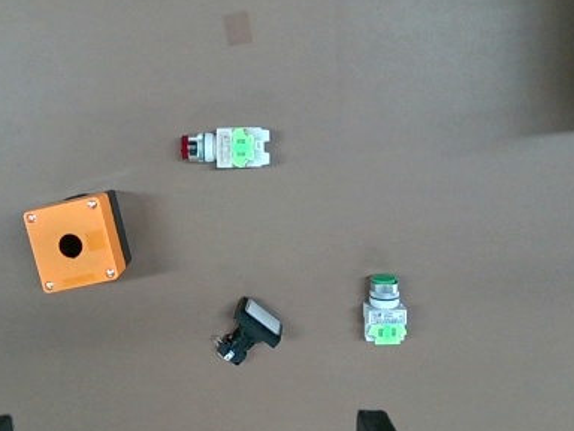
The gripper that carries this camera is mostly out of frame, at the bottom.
The approach-axis offset between the TCP and the orange box located at column 76, row 235 is 358 millimetres.
Aiming the tool tip at the orange box located at column 76, row 235 without moving forward requires 124 millimetres left and 3 millimetres up.
